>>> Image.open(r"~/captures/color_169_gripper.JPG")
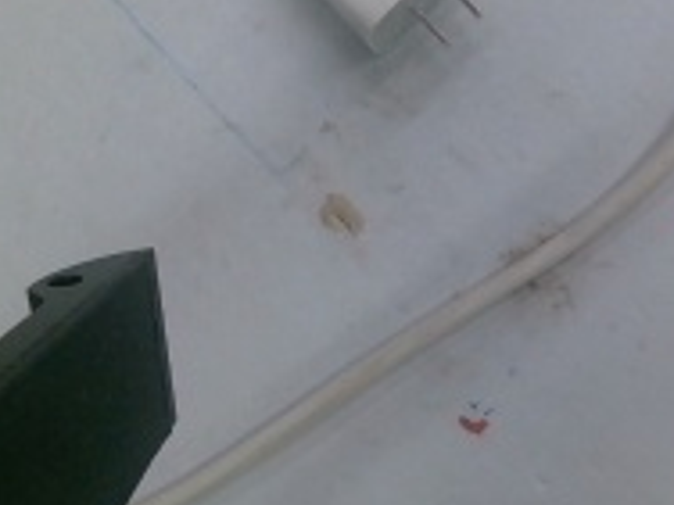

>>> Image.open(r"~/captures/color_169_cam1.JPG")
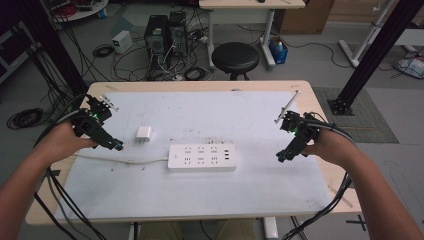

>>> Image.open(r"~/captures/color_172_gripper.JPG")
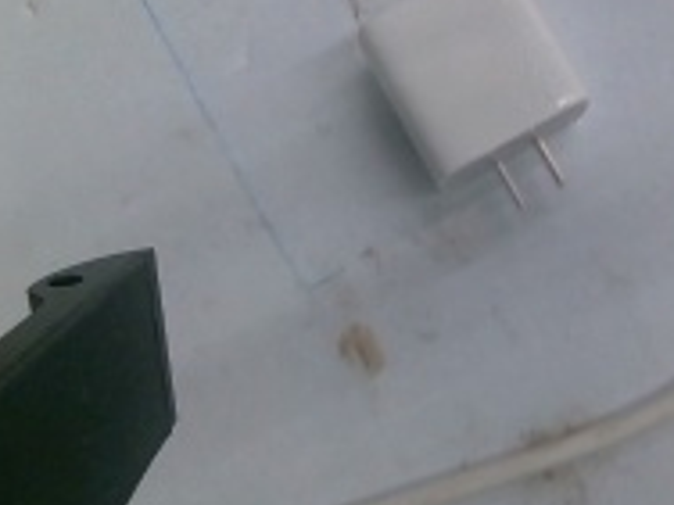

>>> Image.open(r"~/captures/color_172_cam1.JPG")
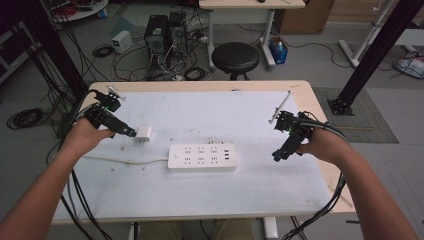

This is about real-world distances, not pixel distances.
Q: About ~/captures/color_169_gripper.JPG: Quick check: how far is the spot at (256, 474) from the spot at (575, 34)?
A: about 6.8 inches
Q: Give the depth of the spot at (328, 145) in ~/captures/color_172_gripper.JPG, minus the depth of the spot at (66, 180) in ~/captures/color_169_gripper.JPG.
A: -1.5 inches
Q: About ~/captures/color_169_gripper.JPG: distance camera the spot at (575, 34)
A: about 9.3 inches
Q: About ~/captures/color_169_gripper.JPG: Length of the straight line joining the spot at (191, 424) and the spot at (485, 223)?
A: about 4.6 inches
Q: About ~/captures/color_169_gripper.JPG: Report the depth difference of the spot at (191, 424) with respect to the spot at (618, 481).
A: about 1.4 inches
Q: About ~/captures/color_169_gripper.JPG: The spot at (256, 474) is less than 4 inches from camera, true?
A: no
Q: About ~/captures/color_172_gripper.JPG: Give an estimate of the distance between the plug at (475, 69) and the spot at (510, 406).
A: about 3.8 inches
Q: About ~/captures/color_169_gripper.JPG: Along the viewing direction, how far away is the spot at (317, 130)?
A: about 10.0 inches
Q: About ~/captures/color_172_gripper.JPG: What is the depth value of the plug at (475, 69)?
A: about 8.1 inches
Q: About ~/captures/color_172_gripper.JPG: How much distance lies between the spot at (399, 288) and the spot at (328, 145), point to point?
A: about 1.9 inches
